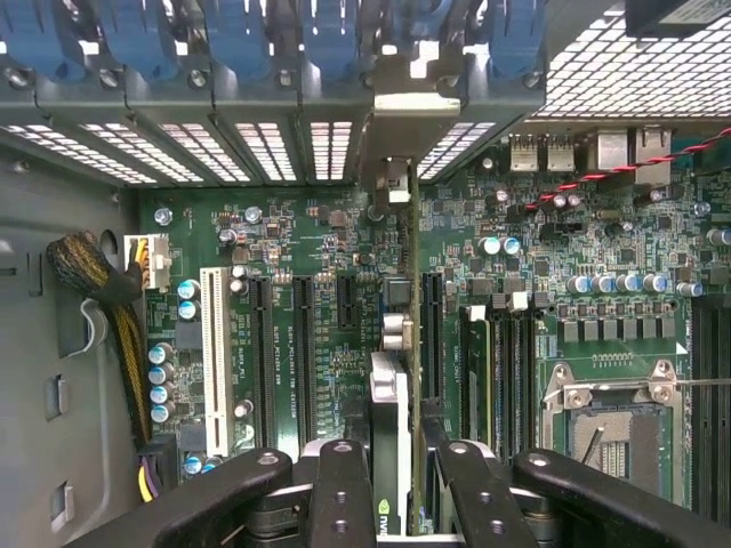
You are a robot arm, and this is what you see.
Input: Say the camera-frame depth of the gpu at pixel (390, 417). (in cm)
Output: 13.1 cm
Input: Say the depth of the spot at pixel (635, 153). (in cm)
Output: 20.0 cm
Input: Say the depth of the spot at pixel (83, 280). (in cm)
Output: 14.6 cm
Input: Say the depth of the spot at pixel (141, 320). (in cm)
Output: 21.1 cm
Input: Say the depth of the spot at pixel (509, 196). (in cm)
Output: 22.6 cm
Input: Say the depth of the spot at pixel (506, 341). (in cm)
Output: 22.4 cm
